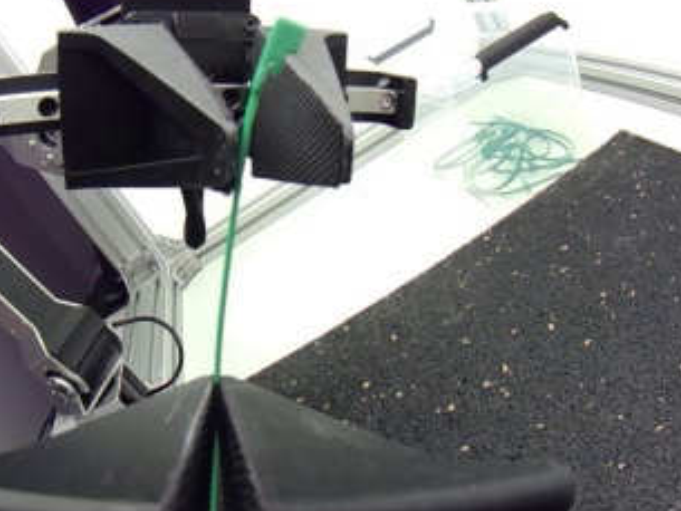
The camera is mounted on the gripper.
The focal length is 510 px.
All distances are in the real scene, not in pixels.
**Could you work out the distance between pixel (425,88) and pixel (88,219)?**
~54.7 cm

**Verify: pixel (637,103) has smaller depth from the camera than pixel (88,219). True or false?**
True

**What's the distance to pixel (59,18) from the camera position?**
~62.1 cm

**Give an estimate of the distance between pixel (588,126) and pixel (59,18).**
~75.9 cm

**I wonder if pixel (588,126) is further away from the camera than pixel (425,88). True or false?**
True

